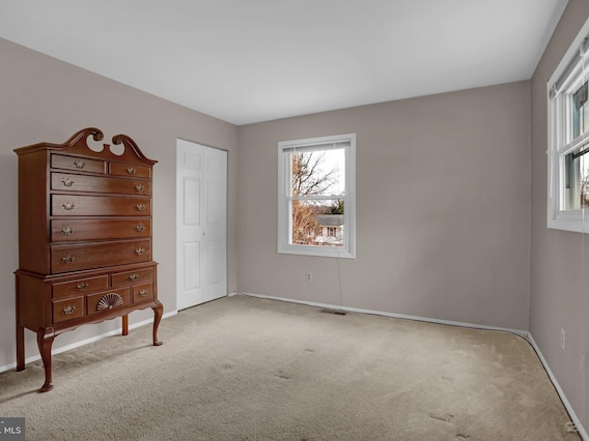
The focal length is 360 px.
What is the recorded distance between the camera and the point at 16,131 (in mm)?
2685

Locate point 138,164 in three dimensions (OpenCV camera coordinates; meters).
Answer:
(-1.33, -0.48, 3.01)

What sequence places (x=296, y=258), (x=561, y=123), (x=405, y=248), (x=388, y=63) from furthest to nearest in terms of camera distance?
(x=296, y=258), (x=405, y=248), (x=388, y=63), (x=561, y=123)

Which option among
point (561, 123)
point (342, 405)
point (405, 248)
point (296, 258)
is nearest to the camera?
point (342, 405)

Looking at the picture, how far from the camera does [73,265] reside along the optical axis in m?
2.52

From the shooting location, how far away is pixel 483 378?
8.42ft

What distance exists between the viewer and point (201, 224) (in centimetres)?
455

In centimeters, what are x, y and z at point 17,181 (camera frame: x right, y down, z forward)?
(-212, -30, 269)

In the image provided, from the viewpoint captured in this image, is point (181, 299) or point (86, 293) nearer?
point (86, 293)

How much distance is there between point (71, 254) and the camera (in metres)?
2.51

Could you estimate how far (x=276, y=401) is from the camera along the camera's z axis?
2230mm

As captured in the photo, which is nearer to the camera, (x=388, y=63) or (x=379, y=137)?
(x=388, y=63)

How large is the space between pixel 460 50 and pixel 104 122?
3162mm

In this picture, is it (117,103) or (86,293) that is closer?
(86,293)

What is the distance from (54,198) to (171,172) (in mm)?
1664

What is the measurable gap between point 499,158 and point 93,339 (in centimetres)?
422

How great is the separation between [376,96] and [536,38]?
1.54 metres

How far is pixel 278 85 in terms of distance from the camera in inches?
142

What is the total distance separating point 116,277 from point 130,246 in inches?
10.8

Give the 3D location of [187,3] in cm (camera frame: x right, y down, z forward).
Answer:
(-67, -135, 222)

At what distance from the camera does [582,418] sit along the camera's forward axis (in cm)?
193

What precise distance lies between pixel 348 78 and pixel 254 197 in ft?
7.12

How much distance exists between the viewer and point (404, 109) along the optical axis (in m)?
4.02
